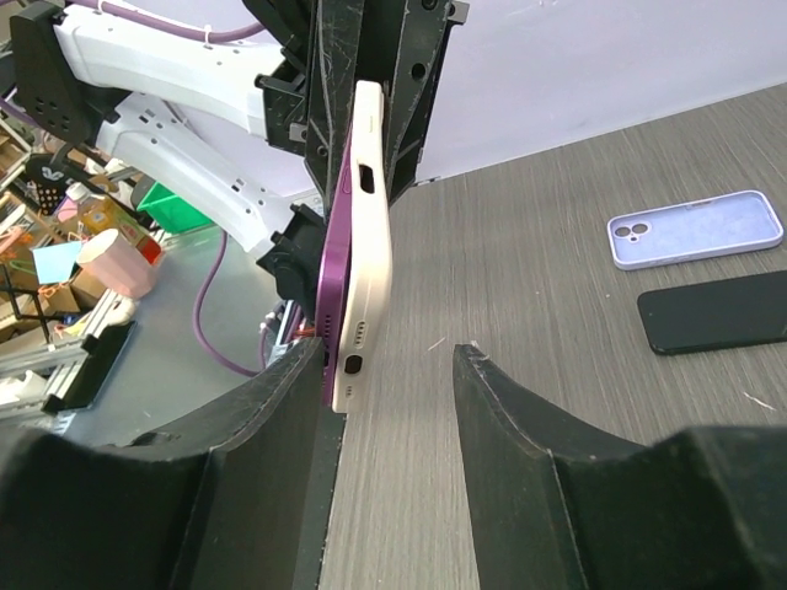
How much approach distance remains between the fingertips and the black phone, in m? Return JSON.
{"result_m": 0.179}
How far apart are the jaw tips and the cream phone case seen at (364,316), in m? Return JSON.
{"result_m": 0.017}
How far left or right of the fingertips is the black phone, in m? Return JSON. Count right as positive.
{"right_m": 0.301}
